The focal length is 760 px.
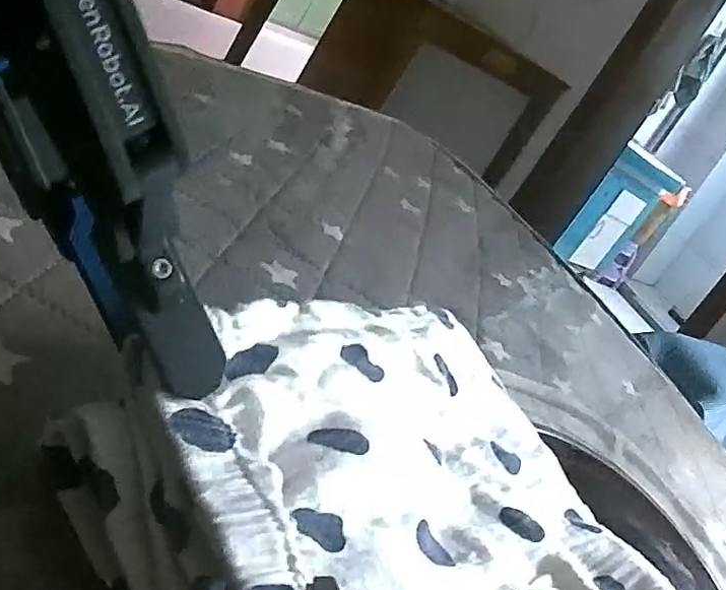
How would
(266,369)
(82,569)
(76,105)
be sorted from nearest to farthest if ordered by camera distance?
(76,105)
(82,569)
(266,369)

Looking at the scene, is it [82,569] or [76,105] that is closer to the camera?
[76,105]

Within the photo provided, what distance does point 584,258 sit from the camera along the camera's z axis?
3622 mm

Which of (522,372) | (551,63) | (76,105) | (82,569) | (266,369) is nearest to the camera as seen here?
(76,105)

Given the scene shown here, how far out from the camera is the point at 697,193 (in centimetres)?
417.7

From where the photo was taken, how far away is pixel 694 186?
417.2 centimetres

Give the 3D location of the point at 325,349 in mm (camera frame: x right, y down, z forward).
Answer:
(-14, 20, 281)

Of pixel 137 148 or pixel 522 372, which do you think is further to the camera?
pixel 522 372

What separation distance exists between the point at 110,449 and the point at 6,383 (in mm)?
71

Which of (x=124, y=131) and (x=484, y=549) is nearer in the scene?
(x=124, y=131)

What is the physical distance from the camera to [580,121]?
2.55 metres

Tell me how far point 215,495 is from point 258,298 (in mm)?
224

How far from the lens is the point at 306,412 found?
25.1cm

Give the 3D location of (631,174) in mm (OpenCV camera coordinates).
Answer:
(1208, -569, 3247)

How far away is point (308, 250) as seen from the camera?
463 mm

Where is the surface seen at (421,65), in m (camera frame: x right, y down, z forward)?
(0.253, -0.936, 2.989)

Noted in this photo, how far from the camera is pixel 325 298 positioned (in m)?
0.42

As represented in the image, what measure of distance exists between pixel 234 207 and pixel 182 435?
0.936 feet

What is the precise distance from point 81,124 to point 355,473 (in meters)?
0.14

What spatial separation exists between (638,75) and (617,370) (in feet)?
7.00

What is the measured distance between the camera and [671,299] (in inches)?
172.52

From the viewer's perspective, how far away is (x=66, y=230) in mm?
226

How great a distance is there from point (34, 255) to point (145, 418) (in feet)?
0.49
